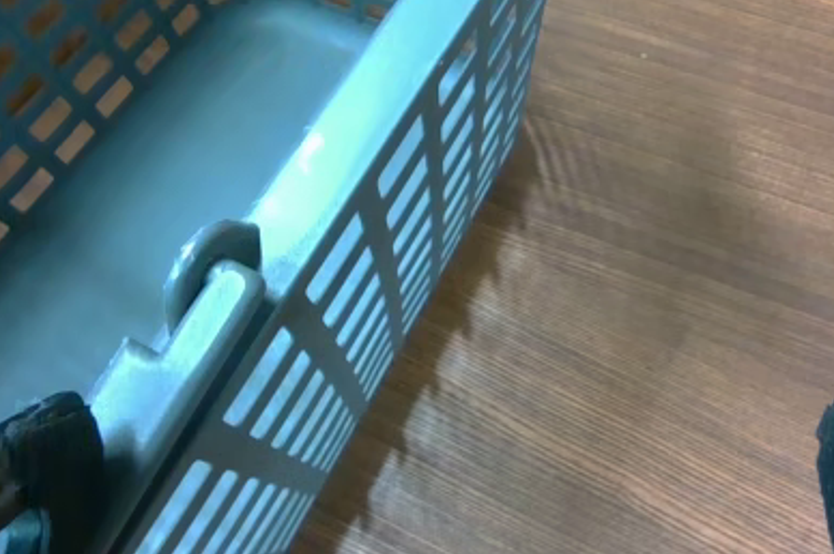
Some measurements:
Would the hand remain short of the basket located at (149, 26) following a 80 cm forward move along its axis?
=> no
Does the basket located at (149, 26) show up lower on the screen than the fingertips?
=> no
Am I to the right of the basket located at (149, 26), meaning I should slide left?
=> yes
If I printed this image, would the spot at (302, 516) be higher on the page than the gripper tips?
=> no
